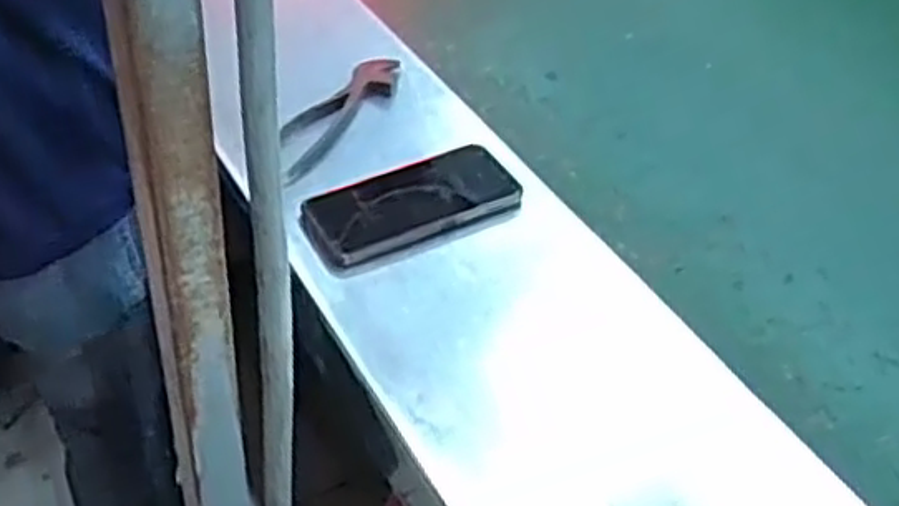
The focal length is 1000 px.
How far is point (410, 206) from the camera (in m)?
0.81
